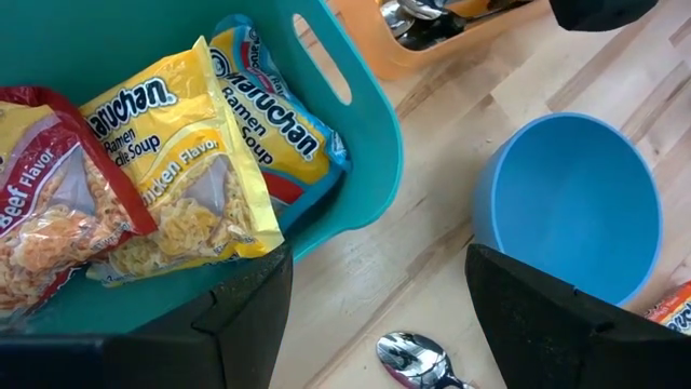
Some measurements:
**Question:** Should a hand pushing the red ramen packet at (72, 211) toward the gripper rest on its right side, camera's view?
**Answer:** no

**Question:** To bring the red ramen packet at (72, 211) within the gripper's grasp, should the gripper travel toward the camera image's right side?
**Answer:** no

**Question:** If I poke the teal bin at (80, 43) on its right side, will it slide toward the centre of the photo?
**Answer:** no

